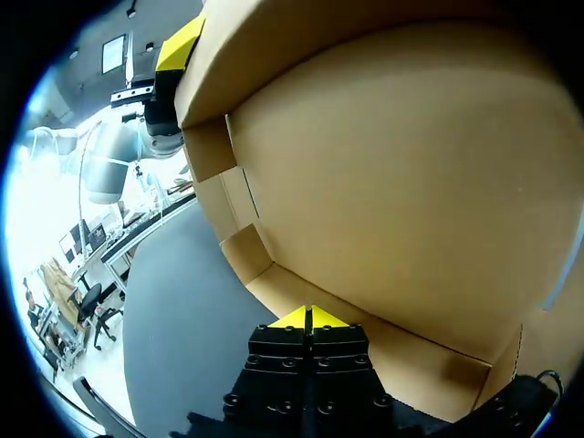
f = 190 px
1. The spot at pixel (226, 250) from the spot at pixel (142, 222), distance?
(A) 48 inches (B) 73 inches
(A)
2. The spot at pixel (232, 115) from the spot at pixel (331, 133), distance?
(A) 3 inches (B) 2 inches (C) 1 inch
(A)
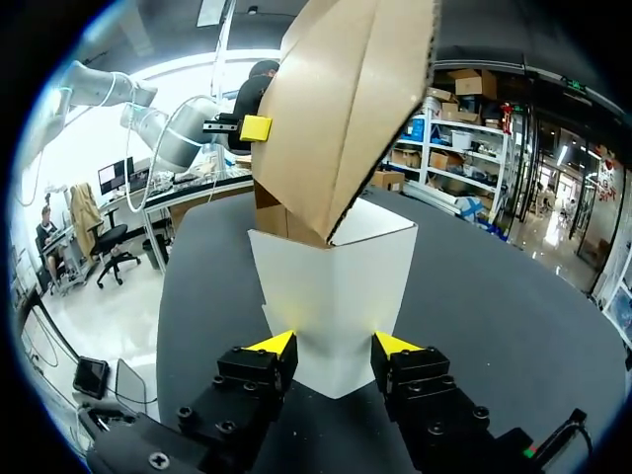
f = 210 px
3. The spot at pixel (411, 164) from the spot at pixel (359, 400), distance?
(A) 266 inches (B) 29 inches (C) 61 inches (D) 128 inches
(D)
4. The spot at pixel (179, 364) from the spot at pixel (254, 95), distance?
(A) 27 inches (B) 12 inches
(B)
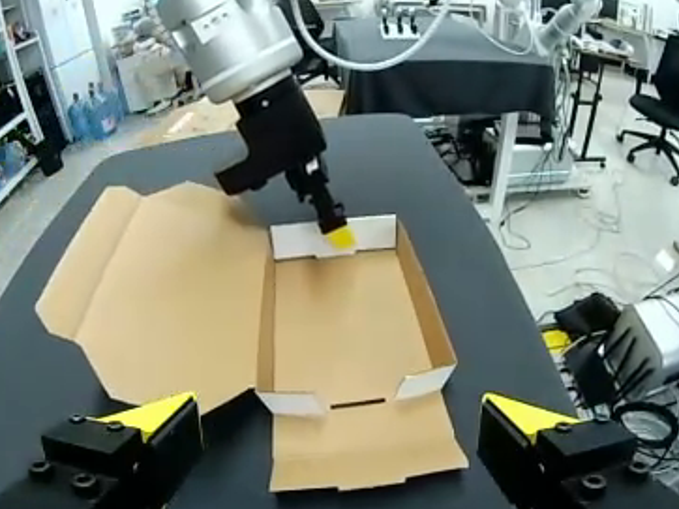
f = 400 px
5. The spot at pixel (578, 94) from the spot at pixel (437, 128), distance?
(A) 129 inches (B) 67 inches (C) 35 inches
(C)
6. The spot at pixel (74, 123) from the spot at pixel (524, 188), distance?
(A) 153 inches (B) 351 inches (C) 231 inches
(A)
